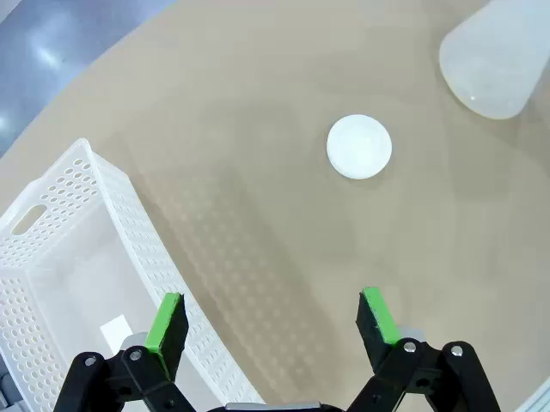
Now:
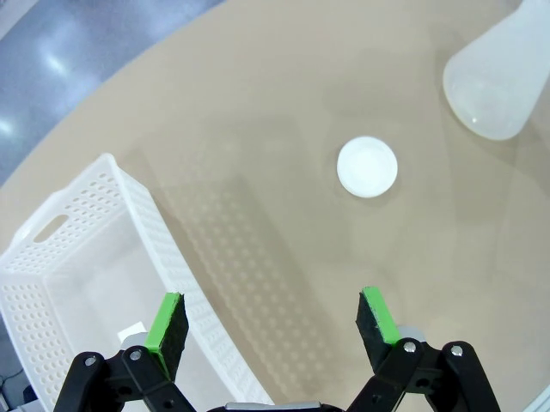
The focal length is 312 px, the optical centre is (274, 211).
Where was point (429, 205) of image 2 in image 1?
[426, 188]
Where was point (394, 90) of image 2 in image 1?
[387, 67]
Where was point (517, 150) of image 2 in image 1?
[518, 131]
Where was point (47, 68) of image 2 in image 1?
[38, 60]
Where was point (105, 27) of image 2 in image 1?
[95, 17]
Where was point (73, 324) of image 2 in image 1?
[56, 319]
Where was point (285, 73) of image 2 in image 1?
[271, 50]
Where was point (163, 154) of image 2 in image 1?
[144, 139]
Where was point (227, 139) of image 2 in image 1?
[209, 120]
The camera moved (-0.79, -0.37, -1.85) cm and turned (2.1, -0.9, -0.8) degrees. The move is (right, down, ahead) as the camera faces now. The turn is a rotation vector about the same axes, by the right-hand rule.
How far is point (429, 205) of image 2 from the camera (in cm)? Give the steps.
Same point in image 1: (426, 188)
Lens distortion: too large to triangulate
Estimated depth ≈ 26.2 cm
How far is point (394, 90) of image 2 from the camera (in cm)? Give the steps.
Same point in image 1: (387, 67)
Lens distortion: too large to triangulate
Estimated depth ≈ 28.2 cm
